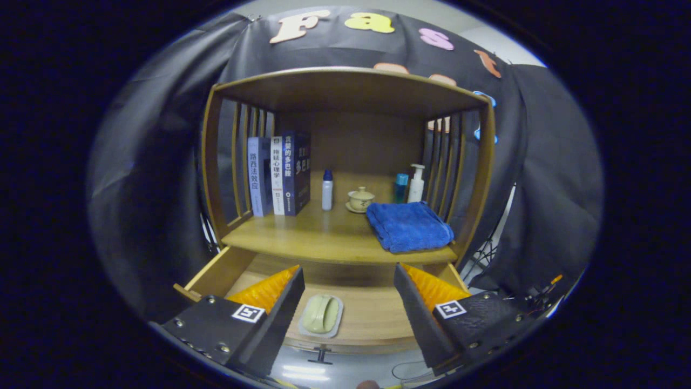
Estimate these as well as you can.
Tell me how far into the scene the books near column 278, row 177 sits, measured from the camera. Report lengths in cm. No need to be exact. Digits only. 45
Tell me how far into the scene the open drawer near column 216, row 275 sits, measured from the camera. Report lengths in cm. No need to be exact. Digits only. 26
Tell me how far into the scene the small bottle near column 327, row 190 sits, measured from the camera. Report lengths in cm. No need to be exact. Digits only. 53
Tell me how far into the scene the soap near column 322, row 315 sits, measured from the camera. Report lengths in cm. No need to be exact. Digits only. 25
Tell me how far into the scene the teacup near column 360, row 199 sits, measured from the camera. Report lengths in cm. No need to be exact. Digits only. 52
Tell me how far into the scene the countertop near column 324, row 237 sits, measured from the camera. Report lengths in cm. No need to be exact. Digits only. 39
